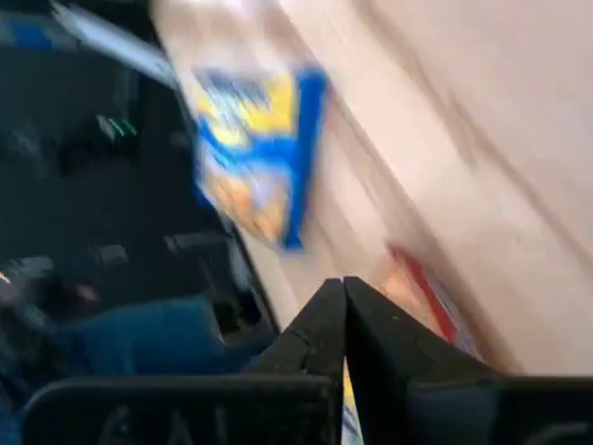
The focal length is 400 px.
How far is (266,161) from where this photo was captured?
0.26 m

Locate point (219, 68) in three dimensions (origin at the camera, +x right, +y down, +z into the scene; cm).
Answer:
(-7.1, -14.1, 36.8)

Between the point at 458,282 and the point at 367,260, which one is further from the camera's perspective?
the point at 367,260

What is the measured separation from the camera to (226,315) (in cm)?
32.0

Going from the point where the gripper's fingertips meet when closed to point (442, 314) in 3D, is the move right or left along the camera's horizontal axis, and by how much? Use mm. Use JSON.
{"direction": "right", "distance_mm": 47}

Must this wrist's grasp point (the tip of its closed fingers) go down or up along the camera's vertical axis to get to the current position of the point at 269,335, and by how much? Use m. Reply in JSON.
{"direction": "down", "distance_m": 0.072}

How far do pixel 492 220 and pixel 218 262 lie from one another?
0.859 feet

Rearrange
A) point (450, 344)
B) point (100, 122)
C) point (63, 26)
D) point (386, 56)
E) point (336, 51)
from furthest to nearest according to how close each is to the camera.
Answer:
point (100, 122)
point (63, 26)
point (336, 51)
point (386, 56)
point (450, 344)

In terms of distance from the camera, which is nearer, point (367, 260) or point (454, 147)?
point (454, 147)

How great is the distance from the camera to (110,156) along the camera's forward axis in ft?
2.22

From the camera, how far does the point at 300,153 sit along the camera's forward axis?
0.814 ft

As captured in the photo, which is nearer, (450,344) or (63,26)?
(450,344)

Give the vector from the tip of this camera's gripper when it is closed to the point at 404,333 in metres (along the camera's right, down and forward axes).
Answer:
(0.008, 0.000, -0.038)

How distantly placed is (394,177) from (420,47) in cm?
5.9

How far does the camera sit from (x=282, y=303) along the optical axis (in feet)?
1.05

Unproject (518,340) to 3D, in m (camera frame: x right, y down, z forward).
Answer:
(0.087, 0.046, 0.154)

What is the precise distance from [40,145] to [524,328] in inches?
27.33

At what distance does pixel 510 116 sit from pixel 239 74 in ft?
0.80

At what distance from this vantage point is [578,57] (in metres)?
0.12

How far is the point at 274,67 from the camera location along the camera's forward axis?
280 millimetres

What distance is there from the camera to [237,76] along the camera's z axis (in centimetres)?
33.7

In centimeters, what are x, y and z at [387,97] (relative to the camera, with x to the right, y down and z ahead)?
(4.4, -6.1, 19.4)

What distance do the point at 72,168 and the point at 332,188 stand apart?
569 millimetres

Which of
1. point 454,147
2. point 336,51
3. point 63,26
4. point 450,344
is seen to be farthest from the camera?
point 63,26

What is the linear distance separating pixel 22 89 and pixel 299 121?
0.62 metres

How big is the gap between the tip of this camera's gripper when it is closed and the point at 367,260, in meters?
0.12

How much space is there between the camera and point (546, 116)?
133 mm
